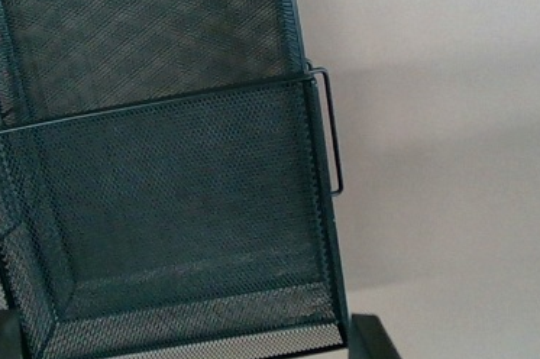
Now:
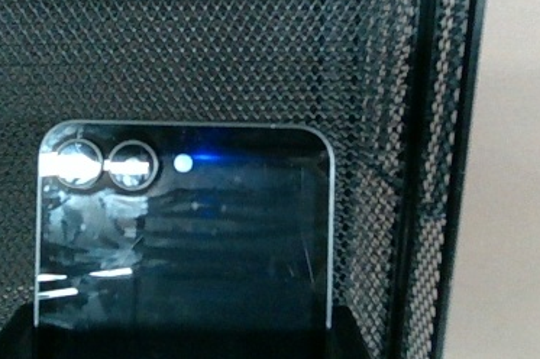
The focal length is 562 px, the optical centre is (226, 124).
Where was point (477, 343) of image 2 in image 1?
[429, 272]
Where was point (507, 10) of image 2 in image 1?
[397, 71]
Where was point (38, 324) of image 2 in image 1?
on the gripper
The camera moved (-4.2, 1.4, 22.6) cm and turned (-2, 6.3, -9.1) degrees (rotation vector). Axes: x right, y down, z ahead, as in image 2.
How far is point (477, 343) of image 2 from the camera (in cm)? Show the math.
In image 1: (429, 272)
Lens distortion: small
With the camera's turn undone = (429, 272) rotated by (2, -6.3, 9.1) degrees = (337, 271)
Disparity in x = 337 - 477 = -140 px
Pixels from centre = 337 - 226 = 111 px
Depth = (focal length * move right - pixels from centre * move ahead) / disparity = (562 * (-4.2) - 111 * 22.6) / (-140) = (-2360.4 - 2508.6) / (-140) = -4869 / (-140) = 34.8 cm
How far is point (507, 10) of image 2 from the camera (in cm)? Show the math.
In image 1: (397, 71)
Lens distortion: small
With the camera's turn undone = (397, 71) rotated by (2, -6.3, 9.1) degrees = (340, 75)
Disparity in x = 340 - 507 = -167 px
Pixels from centre = 340 - 226 = 114 px
Depth = (focal length * move right - pixels from centre * move ahead) / disparity = (562 * (-4.2) - 114 * 22.6) / (-167) = (-2360.4 - 2576.4) / (-167) = -4936.8 / (-167) = 29.6 cm
